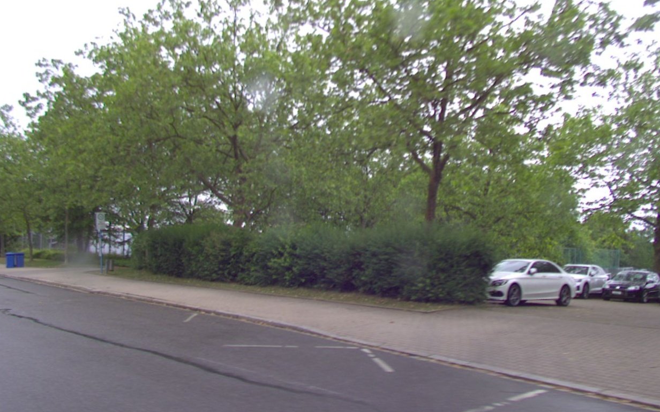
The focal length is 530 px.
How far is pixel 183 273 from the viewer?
25.5m

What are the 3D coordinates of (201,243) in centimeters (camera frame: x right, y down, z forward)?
(-564, 161, 2336)

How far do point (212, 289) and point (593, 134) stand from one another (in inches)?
782

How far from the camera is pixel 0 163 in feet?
138

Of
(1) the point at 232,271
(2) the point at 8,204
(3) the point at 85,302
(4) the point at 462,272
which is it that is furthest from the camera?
(2) the point at 8,204

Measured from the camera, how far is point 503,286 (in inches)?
605

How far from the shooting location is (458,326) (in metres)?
10.7

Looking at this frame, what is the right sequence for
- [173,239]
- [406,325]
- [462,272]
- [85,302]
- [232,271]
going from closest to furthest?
[406,325] < [462,272] < [85,302] < [232,271] < [173,239]

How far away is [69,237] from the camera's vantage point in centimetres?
4217

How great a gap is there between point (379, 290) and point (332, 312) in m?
2.36

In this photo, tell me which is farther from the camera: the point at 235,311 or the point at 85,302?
the point at 85,302

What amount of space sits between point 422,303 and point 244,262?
341 inches

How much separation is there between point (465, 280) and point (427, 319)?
2413 mm

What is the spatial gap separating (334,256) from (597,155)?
1722 centimetres

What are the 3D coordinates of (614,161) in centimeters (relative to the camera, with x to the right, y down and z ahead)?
(1414, -210, 2666)

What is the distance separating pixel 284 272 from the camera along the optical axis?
718 inches

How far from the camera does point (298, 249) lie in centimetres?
1783

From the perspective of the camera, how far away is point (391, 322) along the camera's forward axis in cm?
1133

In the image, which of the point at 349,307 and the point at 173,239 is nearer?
the point at 349,307

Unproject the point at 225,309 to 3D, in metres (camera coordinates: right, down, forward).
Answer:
(-2.81, 2.73, 14.35)

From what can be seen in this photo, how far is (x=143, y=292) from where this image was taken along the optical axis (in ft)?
65.9

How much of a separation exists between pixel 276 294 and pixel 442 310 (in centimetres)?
653

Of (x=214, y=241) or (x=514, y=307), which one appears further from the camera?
(x=214, y=241)
